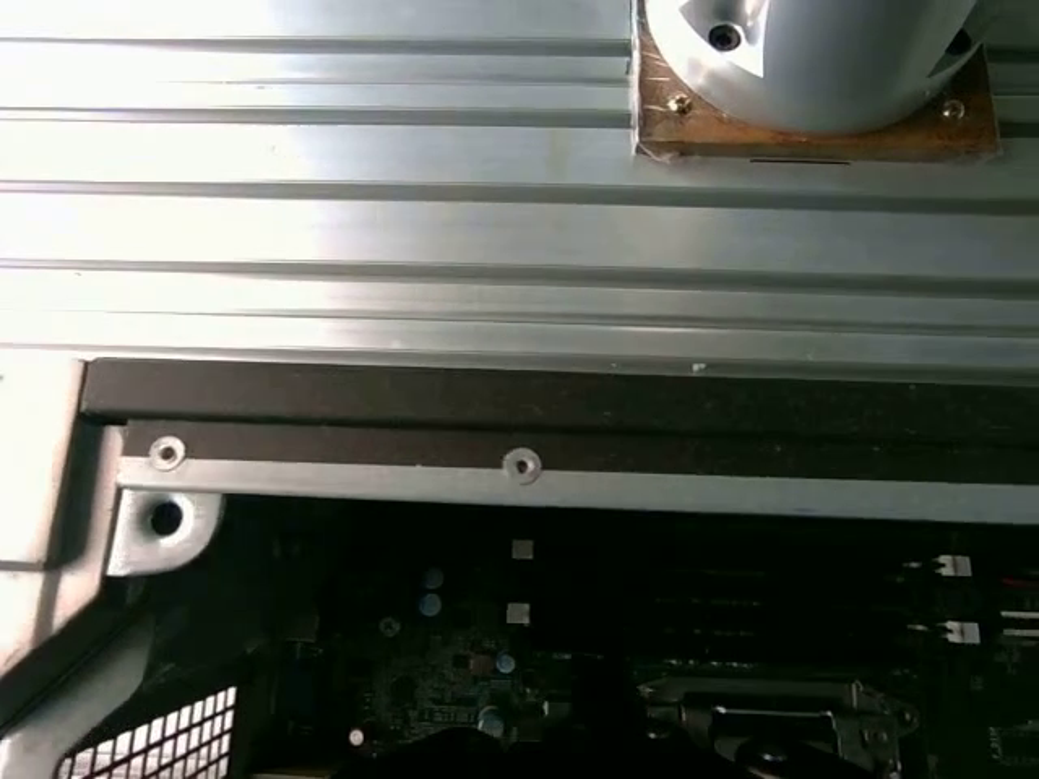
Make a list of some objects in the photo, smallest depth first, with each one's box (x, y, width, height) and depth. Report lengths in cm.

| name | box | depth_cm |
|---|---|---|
| black computer motherboard | [271, 501, 768, 278] | 21.6 |
| brown wooden mounting plate | [636, 0, 364, 162] | 28.5 |

